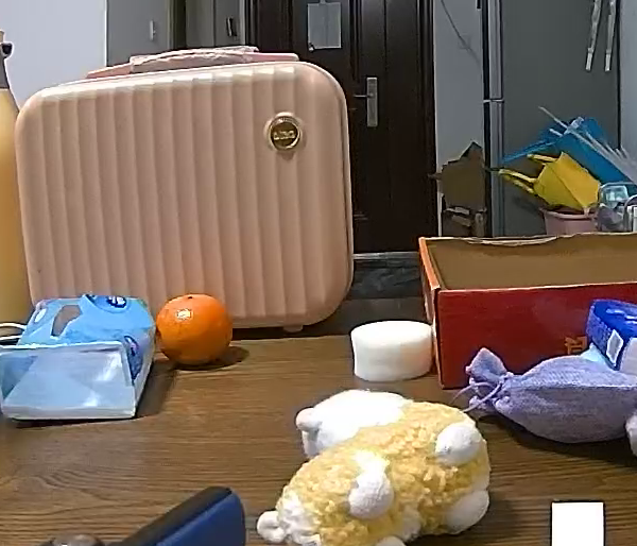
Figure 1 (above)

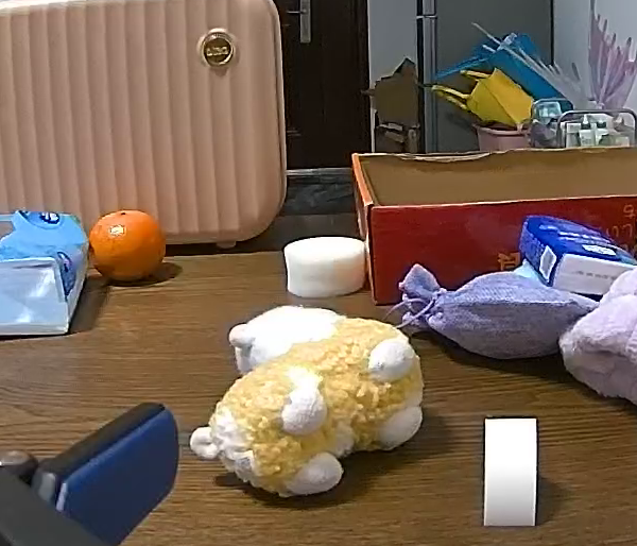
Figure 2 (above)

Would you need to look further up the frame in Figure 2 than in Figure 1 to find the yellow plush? yes
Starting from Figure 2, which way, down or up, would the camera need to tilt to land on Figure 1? up
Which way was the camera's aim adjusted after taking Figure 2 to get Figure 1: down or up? up
